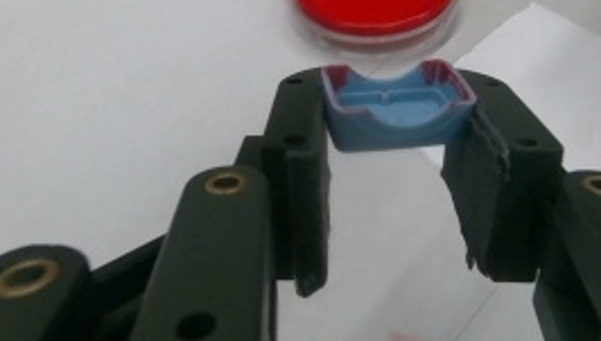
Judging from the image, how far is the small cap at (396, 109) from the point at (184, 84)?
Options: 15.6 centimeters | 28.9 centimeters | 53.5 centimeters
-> 15.6 centimeters
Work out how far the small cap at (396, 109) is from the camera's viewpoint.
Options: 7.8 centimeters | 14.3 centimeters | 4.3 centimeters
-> 7.8 centimeters
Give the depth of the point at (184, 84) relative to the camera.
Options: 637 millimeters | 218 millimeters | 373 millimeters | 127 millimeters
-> 218 millimeters
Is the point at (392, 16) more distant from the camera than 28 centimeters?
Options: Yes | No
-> No
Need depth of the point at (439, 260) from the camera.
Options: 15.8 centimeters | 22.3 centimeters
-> 15.8 centimeters
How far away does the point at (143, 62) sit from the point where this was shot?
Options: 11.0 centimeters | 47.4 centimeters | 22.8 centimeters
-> 22.8 centimeters
